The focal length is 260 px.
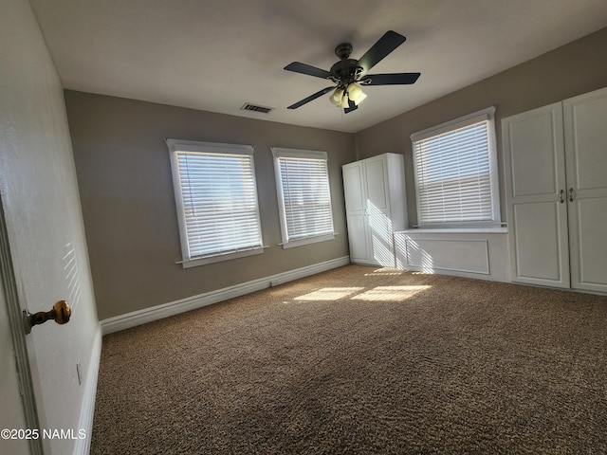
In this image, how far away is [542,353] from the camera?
1831 millimetres

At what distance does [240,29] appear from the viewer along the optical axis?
2.20m

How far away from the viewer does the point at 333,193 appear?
5.07m

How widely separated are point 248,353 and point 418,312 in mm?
1704

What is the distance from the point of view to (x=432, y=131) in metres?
4.14

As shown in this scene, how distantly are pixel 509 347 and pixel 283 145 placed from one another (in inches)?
150

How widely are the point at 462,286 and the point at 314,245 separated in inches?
92.1

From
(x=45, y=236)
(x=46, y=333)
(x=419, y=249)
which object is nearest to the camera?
(x=46, y=333)

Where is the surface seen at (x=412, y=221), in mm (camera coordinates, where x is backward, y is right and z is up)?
(-4641, 1908, 108)

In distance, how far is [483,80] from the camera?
355cm

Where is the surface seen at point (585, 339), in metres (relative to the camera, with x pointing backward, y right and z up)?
(-1.94, 2.07, -0.83)

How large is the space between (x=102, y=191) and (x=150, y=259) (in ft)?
2.97

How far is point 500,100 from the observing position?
3443mm

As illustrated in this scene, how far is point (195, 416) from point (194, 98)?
3.29 metres

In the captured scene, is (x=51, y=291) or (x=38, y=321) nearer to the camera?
(x=38, y=321)

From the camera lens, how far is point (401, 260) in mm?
4410

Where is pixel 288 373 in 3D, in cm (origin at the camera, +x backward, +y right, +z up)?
(-188, -10, -104)

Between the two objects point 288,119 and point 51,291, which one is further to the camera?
point 288,119

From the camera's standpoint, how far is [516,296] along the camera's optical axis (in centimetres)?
286

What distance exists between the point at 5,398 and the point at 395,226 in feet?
14.8

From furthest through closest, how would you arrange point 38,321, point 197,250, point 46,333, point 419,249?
point 419,249
point 197,250
point 46,333
point 38,321

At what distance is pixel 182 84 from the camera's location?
2.94 metres
